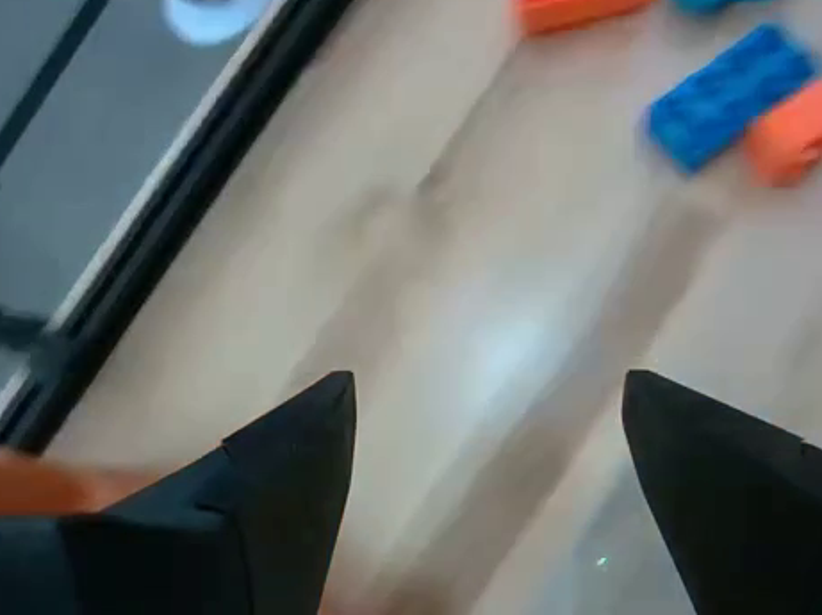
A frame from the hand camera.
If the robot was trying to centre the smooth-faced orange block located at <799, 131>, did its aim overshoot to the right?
no
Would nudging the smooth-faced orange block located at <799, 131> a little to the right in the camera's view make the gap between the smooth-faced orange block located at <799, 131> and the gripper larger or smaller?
larger
